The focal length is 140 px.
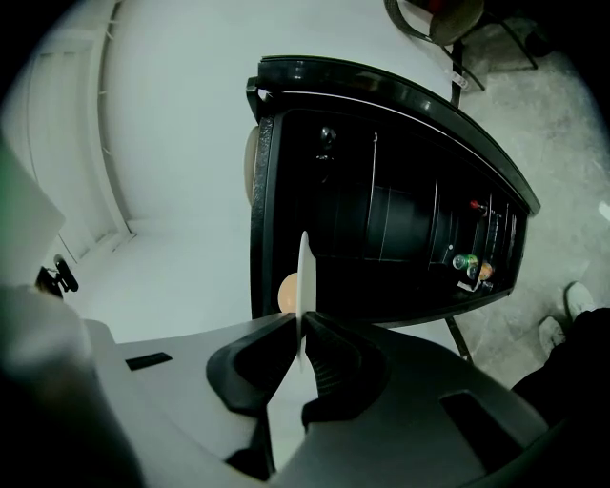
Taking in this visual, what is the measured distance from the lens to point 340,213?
0.47m

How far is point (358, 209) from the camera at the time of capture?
466 millimetres

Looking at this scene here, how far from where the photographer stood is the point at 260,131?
0.17 m

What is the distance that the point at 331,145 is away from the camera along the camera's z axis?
0.719 feet

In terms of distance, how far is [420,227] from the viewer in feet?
1.61

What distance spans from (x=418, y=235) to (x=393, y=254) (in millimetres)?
139

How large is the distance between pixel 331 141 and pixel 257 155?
5.03 inches

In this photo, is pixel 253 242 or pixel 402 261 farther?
pixel 402 261

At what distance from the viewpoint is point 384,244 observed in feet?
1.67

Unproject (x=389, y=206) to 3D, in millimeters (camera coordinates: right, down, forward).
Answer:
(311, -137, 478)

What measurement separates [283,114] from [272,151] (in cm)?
6.0

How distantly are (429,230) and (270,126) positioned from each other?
0.67 metres

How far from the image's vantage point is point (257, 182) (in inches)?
7.24

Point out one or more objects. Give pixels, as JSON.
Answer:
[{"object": "plate", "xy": [303, 267]}]

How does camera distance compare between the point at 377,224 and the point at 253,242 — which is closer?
the point at 253,242

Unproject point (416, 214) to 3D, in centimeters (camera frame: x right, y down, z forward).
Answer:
(44.0, -11.3, 48.2)

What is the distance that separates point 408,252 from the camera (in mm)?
512

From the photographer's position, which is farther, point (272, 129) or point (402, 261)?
point (402, 261)
